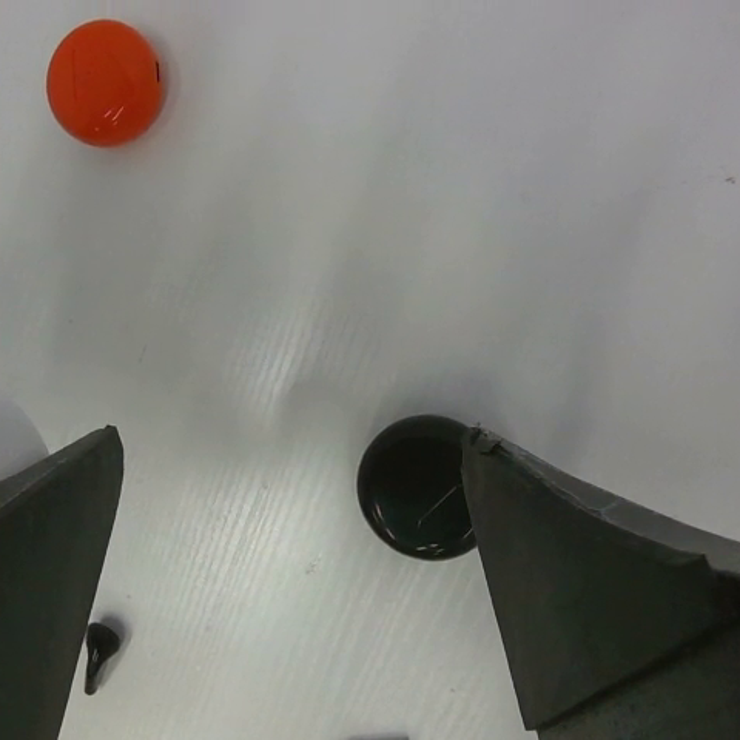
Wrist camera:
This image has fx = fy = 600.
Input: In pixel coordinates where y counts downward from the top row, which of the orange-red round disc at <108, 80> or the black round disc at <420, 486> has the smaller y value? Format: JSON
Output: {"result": "the orange-red round disc"}
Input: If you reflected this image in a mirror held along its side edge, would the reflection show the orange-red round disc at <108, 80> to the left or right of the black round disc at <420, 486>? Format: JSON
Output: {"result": "right"}
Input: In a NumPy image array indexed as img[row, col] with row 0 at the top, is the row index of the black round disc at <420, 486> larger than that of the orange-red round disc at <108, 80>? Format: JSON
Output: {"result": "yes"}
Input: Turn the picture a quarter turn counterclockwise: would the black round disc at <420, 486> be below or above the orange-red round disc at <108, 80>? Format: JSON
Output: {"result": "above"}
